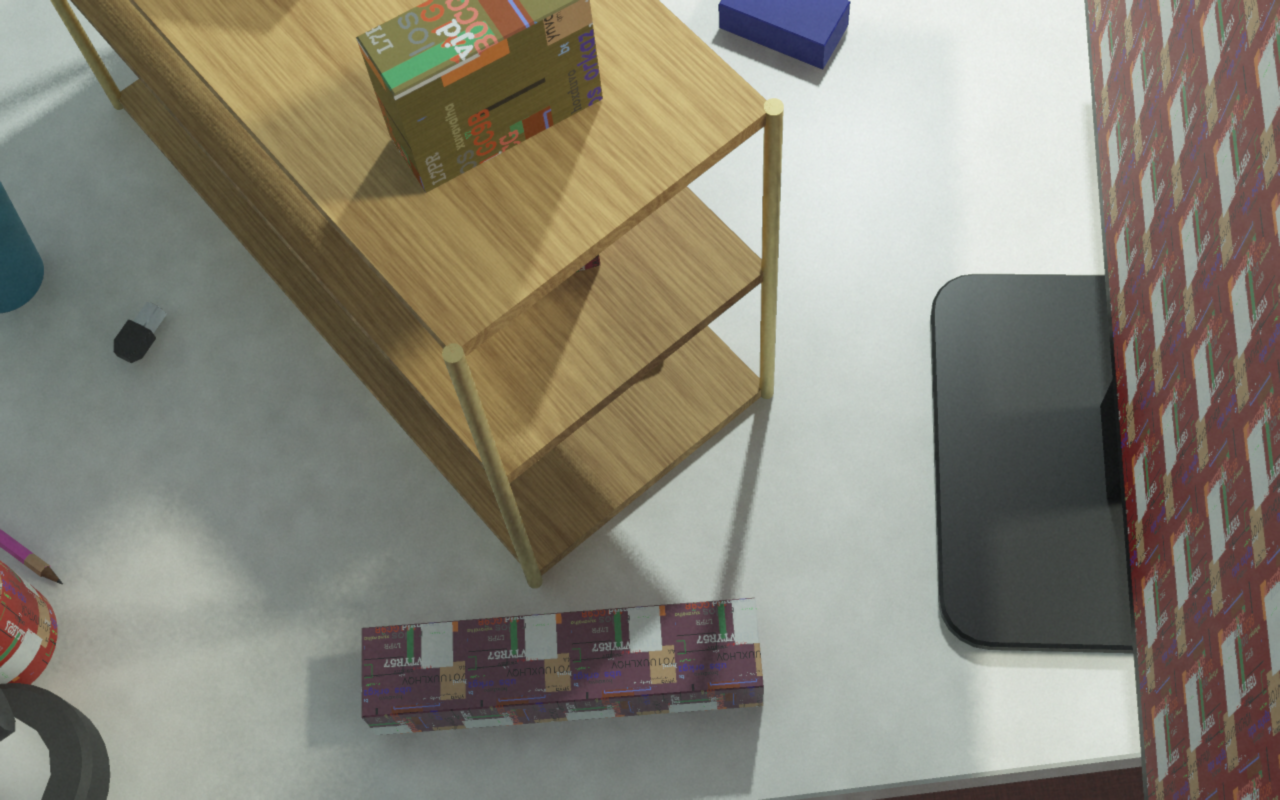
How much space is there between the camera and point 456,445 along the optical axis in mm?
966

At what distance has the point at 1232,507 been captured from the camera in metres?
0.649

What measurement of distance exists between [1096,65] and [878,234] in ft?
0.524

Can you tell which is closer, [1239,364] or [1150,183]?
[1239,364]

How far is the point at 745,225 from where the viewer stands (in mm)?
1024

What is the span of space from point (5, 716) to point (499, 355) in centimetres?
27.8

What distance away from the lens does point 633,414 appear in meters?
0.968

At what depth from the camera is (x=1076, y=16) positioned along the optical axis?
3.511ft

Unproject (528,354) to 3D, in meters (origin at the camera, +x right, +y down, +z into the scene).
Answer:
(-0.053, -0.022, 0.831)

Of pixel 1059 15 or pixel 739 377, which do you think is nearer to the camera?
pixel 739 377

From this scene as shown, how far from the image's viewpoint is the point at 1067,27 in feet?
3.502

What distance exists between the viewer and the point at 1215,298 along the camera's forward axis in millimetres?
678

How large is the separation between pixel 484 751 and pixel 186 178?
398 mm

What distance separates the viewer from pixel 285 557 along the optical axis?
0.956m

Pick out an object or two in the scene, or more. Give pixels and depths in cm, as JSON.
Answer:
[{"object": "monitor", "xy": [1171, 403], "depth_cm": 74.7}]

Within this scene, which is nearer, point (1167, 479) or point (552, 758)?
point (1167, 479)

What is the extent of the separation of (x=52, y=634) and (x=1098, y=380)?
58.6cm

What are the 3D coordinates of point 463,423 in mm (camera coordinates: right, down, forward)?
(-83, 11, 819)
